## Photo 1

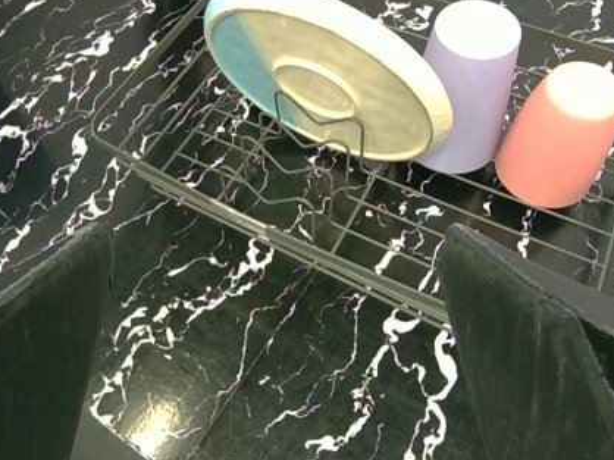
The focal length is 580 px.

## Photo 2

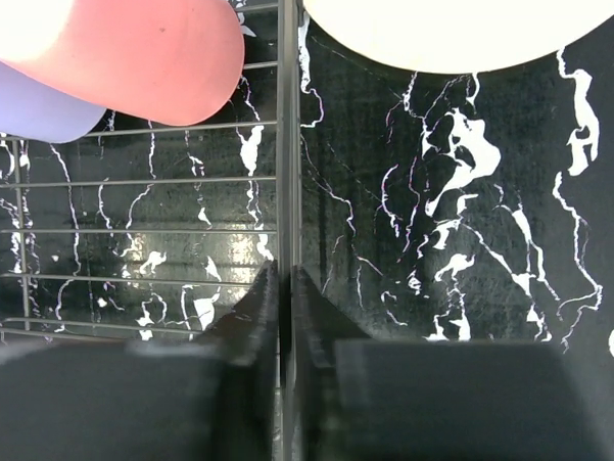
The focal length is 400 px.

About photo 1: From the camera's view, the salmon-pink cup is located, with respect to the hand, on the right.
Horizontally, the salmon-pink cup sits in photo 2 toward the left.
